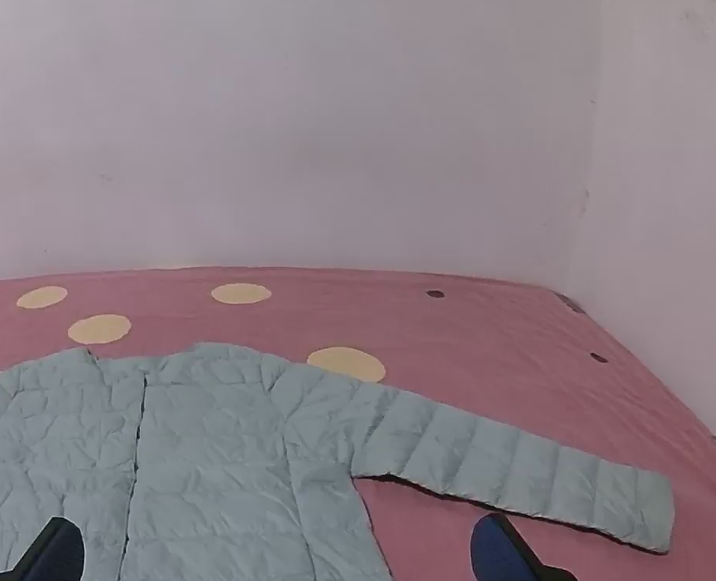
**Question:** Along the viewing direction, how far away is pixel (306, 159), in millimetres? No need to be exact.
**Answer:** 1013 millimeters

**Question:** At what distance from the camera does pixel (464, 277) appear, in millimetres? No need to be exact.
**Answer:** 1155 millimeters

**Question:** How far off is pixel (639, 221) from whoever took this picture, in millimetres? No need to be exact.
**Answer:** 970 millimeters

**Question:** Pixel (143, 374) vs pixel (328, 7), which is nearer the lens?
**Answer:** Pixel (143, 374)

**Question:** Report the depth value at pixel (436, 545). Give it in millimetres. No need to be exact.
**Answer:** 394 millimeters

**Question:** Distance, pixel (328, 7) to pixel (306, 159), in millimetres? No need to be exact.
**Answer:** 352 millimeters

